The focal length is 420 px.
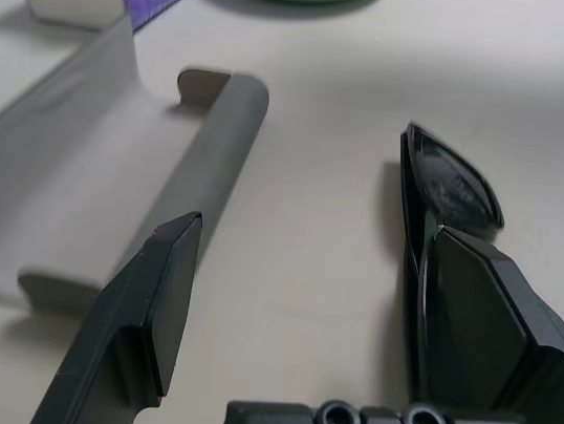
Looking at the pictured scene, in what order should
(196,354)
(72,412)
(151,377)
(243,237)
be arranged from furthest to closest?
(243,237) → (196,354) → (151,377) → (72,412)

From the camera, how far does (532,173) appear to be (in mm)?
240

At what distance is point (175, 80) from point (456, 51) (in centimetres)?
23.5

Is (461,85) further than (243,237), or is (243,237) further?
(461,85)

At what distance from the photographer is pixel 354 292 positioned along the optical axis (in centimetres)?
17.9

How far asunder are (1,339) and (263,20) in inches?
12.78

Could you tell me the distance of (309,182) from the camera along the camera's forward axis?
226mm

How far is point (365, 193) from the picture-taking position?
222 millimetres

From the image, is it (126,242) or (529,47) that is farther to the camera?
(529,47)

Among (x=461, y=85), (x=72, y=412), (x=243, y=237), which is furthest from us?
(x=461, y=85)

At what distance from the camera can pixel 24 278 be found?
148 mm

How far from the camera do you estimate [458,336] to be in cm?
10.7

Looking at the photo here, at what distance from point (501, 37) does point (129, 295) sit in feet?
1.348

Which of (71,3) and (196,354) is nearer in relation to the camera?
(196,354)

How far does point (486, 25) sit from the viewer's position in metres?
0.390

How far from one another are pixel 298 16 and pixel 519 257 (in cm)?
29.6

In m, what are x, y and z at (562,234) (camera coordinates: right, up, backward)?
(0.143, -0.011, -0.208)

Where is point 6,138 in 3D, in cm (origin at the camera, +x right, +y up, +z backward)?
(-10.7, 2.9, -15.9)

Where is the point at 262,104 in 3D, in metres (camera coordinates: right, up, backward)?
(-0.012, 0.064, -0.246)

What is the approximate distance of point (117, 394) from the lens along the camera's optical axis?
0.078m

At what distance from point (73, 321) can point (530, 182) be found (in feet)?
0.801

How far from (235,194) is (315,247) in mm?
52

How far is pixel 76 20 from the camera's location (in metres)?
0.330
